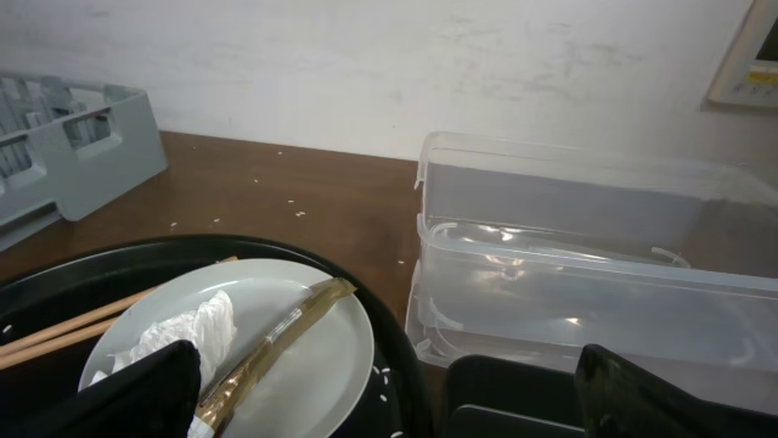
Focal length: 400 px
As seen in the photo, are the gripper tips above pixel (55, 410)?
Yes
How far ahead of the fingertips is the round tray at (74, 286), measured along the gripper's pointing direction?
208 mm
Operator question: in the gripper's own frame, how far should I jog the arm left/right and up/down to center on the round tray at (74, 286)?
Left 269 mm, down 123 mm
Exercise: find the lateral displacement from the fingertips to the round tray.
Left 269 mm
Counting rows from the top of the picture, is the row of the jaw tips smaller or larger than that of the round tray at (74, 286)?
Larger
